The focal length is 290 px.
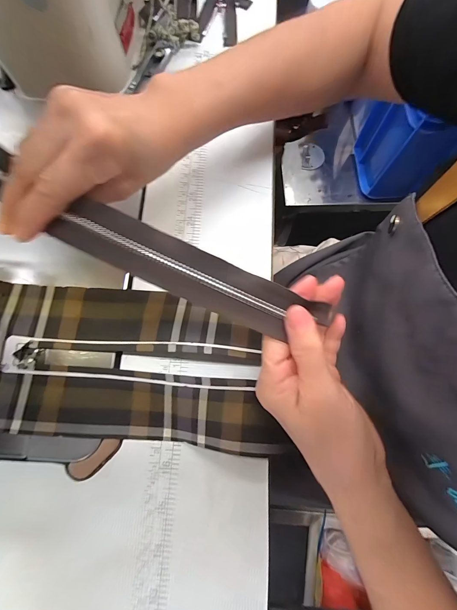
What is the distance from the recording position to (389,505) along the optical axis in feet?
0.551

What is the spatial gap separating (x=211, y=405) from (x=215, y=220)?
0.160m

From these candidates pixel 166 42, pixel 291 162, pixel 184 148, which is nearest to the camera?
pixel 184 148

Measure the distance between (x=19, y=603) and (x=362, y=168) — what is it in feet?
2.355

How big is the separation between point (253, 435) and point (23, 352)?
190mm

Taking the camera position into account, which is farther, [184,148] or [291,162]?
[291,162]

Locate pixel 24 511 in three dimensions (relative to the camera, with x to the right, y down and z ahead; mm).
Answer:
(-144, 145, 211)

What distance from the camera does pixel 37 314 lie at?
24.4 centimetres

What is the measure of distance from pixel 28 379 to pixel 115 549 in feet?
0.454

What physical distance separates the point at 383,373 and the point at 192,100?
234 millimetres

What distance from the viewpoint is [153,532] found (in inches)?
8.17

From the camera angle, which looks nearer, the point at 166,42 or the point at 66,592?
the point at 66,592

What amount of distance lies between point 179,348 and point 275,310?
0.271ft

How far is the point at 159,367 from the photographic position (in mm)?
236

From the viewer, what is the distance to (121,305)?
0.243 m

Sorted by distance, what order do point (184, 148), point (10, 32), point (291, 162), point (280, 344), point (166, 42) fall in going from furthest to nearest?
1. point (291, 162)
2. point (166, 42)
3. point (10, 32)
4. point (184, 148)
5. point (280, 344)

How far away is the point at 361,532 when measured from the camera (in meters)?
0.159

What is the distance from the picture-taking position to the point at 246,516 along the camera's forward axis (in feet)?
0.693

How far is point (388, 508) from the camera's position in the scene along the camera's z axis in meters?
0.166

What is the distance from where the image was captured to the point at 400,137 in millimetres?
448

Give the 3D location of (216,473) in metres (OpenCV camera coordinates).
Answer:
(-0.009, 0.122, 0.215)

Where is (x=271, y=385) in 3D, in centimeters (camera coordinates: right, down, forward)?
(2.6, 4.9, 18.0)
